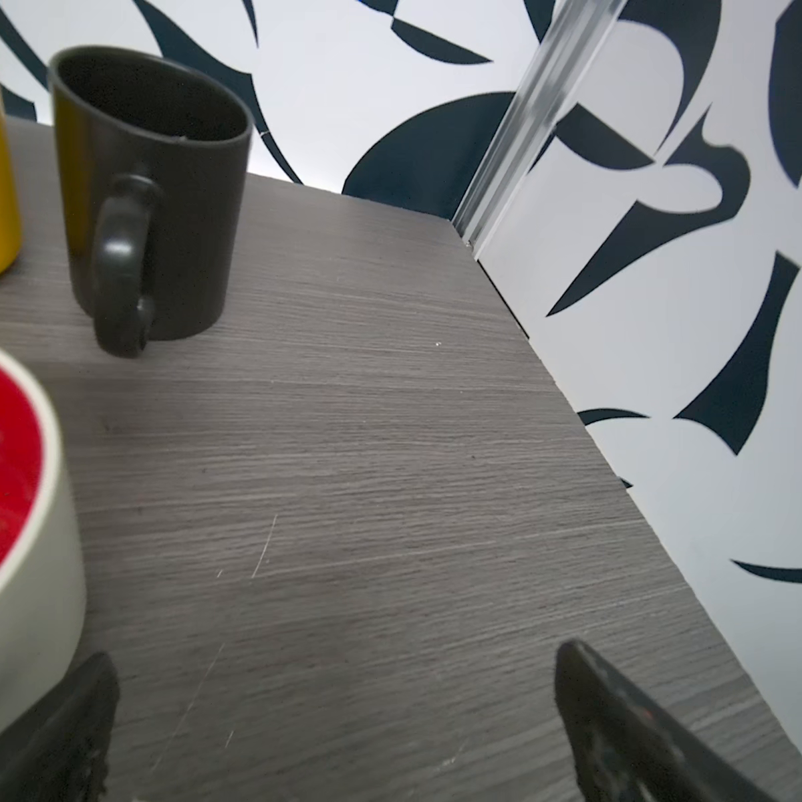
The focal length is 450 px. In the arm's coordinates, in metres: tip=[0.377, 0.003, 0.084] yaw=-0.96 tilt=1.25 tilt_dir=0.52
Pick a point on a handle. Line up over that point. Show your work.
Handle: at (117, 265)
Going straight down, the gripper lands at: (271, 738)
Error right in the picture ≈ -0.080 m
Error up in the picture ≈ 0.116 m
Picture right, in the arm's axes = (cos(yaw), sin(yaw)) = (cos(-0.96), sin(-0.96)) = (0.574, -0.819)
Picture up, in the arm's axes = (-sin(yaw), cos(yaw)) = (0.819, 0.574)
Move = error right * picture right + error up * picture up = -0.080 * (0.574, -0.819) + 0.116 * (0.819, 0.574) = (0.049, 0.132) m
Target = tip + move = (0.377, 0.003) + (0.049, 0.132) = (0.426, 0.135) m
Distance to move = sqrt(0.049^2 + 0.132^2) = 0.141 m
Lined up before the move (within 0.02 m)? 0.141 >= 0.02, so no
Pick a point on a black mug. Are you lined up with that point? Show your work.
Black mug: at (170, 269)
Going straight down, the gripper lands at: (271, 738)
Error right in the picture ≈ -0.071 m
Error up in the picture ≈ 0.156 m
Picture right, in the arm's axes = (cos(yaw), sin(yaw)) = (cos(-0.96), sin(-0.96)) = (0.574, -0.819)
Picture up, in the arm's axes = (-sin(yaw), cos(yaw)) = (0.819, 0.574)
Move = error right * picture right + error up * picture up = -0.071 * (0.574, -0.819) + 0.156 * (0.819, 0.574) = (0.087, 0.148) m
Target = tip + move = (0.377, 0.003) + (0.087, 0.148) = (0.464, 0.151) m
Distance to move = sqrt(0.087^2 + 0.148^2) = 0.172 m
Lined up (within 0.02 m)? 0.172 >= 0.02, so no
